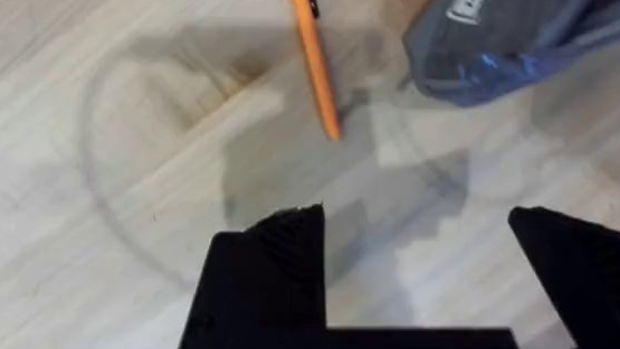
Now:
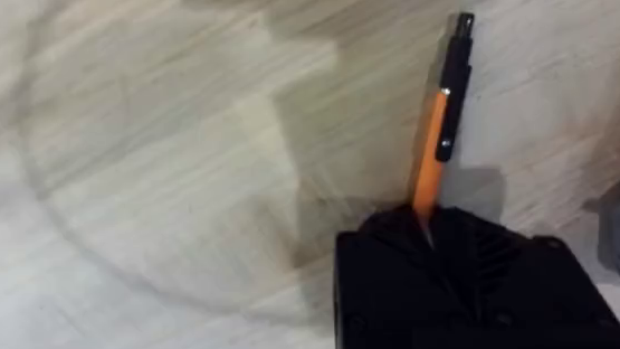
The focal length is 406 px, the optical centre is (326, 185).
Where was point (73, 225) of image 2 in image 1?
[4, 117]
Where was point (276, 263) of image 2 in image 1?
[170, 127]
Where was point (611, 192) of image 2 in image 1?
[408, 33]
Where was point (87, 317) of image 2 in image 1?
[27, 198]
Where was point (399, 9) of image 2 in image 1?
out of view
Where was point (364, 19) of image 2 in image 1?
out of view
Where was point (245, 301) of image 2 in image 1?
[153, 165]
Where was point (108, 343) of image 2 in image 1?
[49, 221]
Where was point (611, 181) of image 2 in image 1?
[406, 24]
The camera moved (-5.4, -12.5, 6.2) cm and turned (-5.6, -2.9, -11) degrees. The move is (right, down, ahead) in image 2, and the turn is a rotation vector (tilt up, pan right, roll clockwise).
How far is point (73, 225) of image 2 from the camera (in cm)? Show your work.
In image 1: (4, 117)
Lens distortion: small
Corrected for the turn = (4, 117) rotated by (5.6, 2.9, 11) degrees = (50, 21)
Parallax in y = 21 − 225 = -204 px
Pixels from centre = 21 − 185 = -164 px
Depth = (focal length × move down − pixels from centre × move ahead) ÷ parallax = (406 × (-12.5) − (-164) × 6.2) ÷ (-204) = (-5075 − (-1016.8)) ÷ (-204) = -4058.2 ÷ (-204) = 19.9 cm
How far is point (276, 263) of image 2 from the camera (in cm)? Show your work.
In image 1: (170, 127)
Lens distortion: small
Corrected for the turn = (170, 127) rotated by (5.6, 2.9, 11) degrees = (208, 60)
Parallax in y = 60 − 263 = -203 px
Pixels from centre = 60 − 185 = -125 px
Depth = (focal length × move down − pixels from centre × move ahead) ÷ parallax = (406 × (-12.5) − (-125) × 6.2) ÷ (-203) = (-5075 − (-775)) ÷ (-203) = -4300 ÷ (-203) = 21.2 cm
